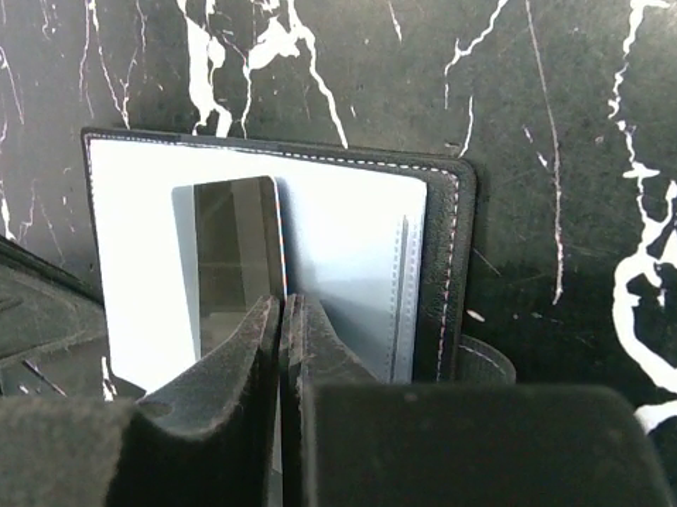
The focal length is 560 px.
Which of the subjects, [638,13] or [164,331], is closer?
[638,13]

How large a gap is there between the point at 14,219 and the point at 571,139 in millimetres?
276

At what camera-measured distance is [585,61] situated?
0.106 meters

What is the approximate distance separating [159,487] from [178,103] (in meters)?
0.166

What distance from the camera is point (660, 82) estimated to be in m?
0.100

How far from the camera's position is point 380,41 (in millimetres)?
131

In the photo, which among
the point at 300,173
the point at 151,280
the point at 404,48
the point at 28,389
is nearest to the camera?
the point at 404,48

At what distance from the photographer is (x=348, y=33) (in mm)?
136

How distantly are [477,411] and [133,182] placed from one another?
18.1 centimetres

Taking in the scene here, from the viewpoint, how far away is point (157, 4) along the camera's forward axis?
17.7 centimetres

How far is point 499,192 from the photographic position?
0.122 metres

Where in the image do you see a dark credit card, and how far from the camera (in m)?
(228,252), 0.166 m

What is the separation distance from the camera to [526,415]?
1.33 inches

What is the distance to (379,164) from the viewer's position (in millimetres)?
137

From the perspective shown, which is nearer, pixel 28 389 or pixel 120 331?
pixel 120 331

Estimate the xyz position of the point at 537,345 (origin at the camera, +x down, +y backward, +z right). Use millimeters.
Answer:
(20, -125, 44)

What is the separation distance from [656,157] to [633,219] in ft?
0.040

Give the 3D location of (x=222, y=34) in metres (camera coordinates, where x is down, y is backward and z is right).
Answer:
(-0.065, -0.162, -0.035)
